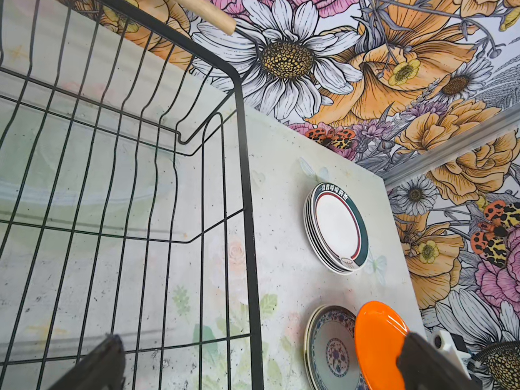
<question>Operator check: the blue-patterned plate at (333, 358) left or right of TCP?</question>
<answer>right</answer>
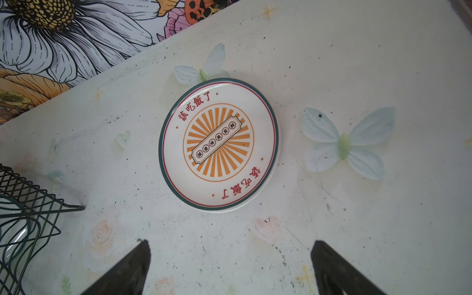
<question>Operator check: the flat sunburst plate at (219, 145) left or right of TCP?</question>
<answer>left</answer>
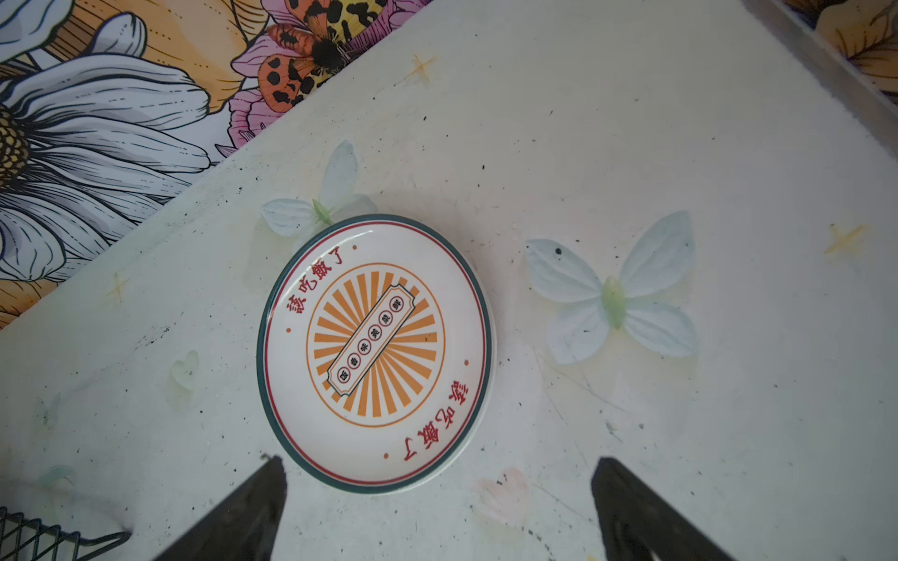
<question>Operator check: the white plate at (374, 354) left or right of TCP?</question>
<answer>left</answer>
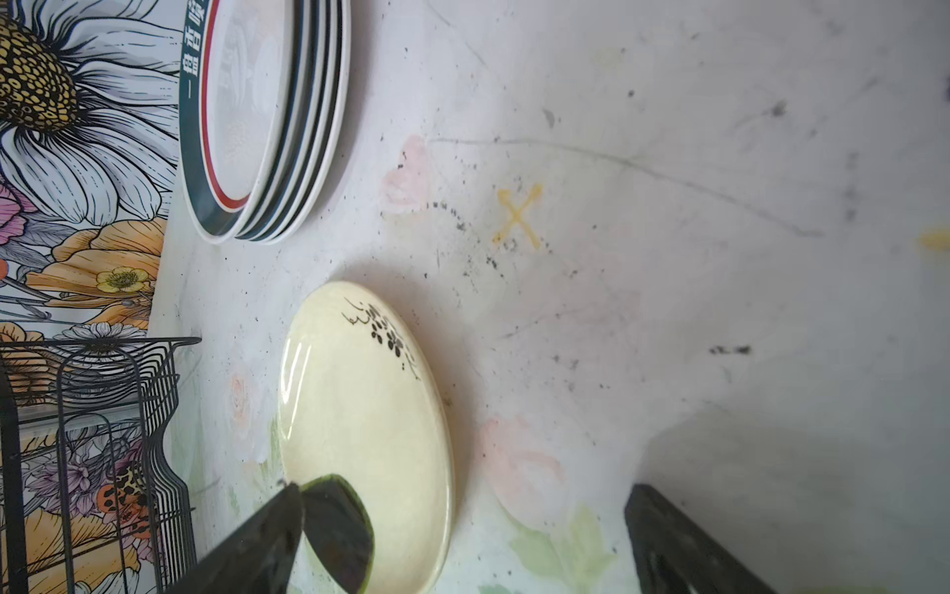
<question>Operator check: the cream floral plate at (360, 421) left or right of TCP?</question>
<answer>left</answer>
